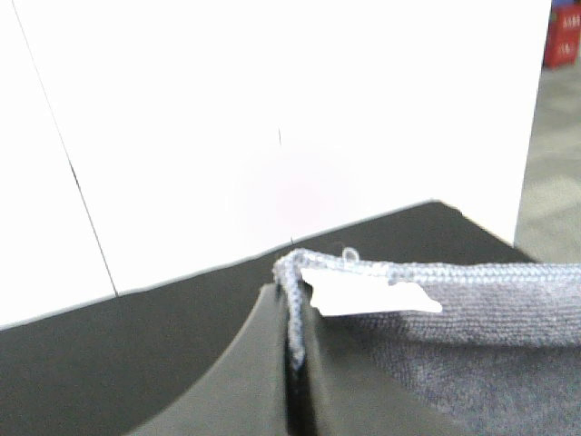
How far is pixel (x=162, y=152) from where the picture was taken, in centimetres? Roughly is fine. 63 centimetres
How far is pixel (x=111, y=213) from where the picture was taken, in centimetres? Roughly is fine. 64 centimetres
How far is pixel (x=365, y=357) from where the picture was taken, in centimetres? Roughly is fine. 8 centimetres
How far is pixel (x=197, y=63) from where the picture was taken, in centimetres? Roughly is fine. 60 centimetres
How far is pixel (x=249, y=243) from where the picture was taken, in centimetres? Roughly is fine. 74 centimetres
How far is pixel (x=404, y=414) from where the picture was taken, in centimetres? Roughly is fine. 6 centimetres
